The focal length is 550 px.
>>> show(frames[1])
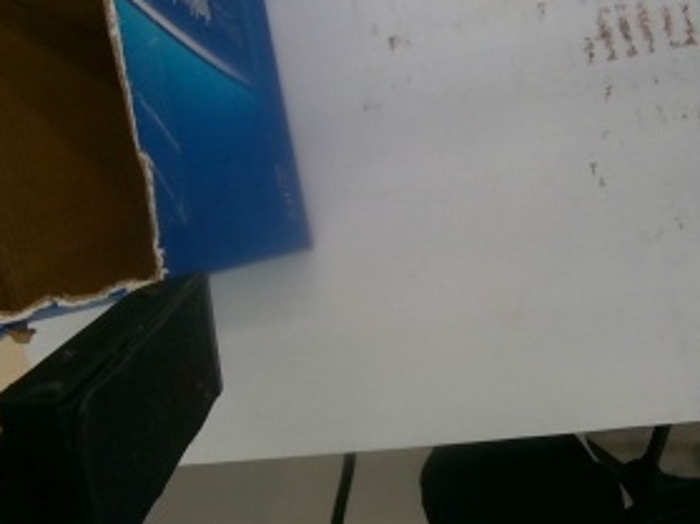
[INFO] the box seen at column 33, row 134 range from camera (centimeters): 28
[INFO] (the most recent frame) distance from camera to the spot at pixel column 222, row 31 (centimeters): 28
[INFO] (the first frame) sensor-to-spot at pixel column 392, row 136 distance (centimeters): 34
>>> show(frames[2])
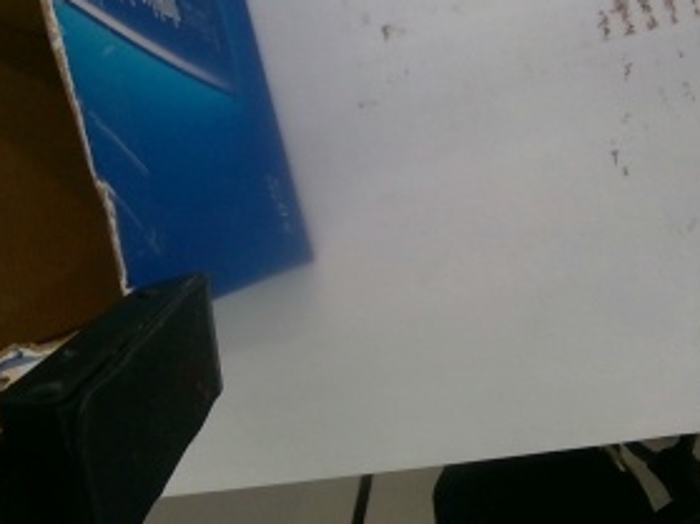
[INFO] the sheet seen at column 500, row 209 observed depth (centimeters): 30
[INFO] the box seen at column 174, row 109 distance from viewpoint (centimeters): 22
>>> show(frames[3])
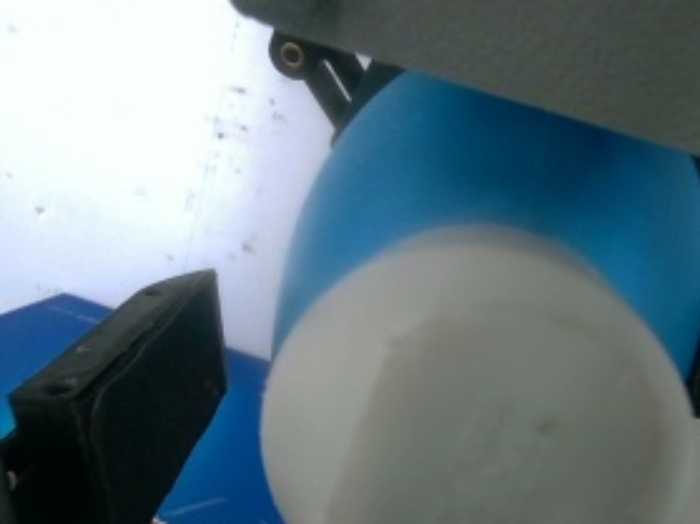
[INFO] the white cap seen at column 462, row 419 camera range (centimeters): 6
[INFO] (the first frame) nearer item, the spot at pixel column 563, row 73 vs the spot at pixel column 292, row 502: spot at pixel column 563, row 73
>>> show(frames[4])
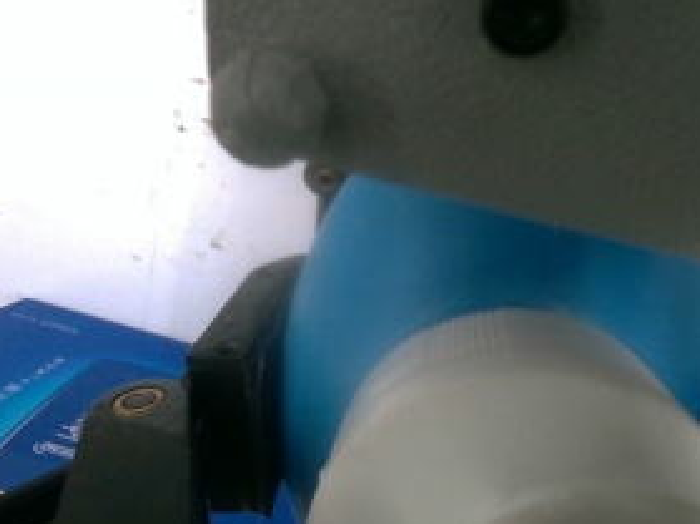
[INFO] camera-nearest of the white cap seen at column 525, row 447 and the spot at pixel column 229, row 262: white cap seen at column 525, row 447
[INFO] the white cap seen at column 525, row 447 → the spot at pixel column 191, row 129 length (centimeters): 34
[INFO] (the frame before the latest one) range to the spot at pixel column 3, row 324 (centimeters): 36
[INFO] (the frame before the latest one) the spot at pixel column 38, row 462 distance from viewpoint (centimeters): 7
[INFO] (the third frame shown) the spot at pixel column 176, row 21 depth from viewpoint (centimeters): 36
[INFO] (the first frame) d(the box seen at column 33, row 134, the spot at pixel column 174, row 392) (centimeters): 25
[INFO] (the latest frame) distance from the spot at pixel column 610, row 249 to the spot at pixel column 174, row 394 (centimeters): 6
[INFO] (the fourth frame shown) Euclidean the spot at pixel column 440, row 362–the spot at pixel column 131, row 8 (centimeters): 35
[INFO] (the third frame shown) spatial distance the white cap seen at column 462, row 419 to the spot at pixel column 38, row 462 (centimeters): 5
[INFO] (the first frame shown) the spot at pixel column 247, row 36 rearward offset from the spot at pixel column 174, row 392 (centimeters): 22
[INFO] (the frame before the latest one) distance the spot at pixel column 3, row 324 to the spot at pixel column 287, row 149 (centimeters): 21
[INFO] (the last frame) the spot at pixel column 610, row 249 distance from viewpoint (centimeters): 7
